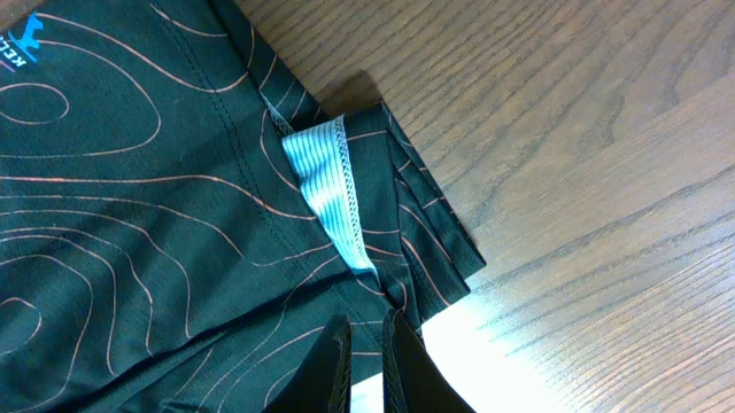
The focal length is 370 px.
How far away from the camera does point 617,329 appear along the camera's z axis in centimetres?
22.3

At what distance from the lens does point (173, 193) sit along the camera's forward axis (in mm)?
161

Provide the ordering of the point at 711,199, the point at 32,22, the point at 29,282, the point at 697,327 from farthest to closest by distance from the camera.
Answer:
the point at 697,327
the point at 711,199
the point at 29,282
the point at 32,22

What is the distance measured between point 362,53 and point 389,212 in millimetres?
70

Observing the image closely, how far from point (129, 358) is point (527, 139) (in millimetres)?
222

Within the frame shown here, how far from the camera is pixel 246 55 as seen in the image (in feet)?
0.49

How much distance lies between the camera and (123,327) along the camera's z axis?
17.8 cm

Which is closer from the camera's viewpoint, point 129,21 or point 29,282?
point 129,21

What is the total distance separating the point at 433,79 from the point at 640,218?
0.14 m

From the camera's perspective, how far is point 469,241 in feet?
0.61

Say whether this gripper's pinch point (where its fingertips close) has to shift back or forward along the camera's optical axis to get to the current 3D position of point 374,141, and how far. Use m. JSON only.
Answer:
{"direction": "forward", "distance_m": 0.065}

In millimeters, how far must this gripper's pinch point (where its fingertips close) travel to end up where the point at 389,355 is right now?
24

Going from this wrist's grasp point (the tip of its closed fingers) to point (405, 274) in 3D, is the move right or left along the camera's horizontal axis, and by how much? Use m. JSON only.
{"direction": "right", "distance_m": 0.021}

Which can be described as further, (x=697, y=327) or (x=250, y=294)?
(x=697, y=327)

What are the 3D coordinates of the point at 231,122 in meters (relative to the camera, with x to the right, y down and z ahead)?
(-0.055, -0.034, 0.154)

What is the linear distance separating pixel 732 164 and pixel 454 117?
15.9cm

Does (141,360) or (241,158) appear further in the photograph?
(141,360)

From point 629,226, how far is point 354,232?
5.97 inches

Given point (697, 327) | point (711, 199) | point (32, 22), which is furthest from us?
point (697, 327)

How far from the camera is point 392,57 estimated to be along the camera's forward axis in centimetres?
15.7

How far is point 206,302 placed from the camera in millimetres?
180

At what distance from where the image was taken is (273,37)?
0.487 ft

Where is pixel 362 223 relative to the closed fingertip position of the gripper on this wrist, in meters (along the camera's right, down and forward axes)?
(-0.001, -0.026, 0.078)

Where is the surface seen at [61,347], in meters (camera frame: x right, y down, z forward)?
(-0.145, 0.069, 0.177)

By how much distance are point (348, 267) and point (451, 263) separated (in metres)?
0.05

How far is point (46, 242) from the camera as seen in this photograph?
16.2cm

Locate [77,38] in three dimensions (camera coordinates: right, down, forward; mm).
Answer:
(-107, -62, 138)
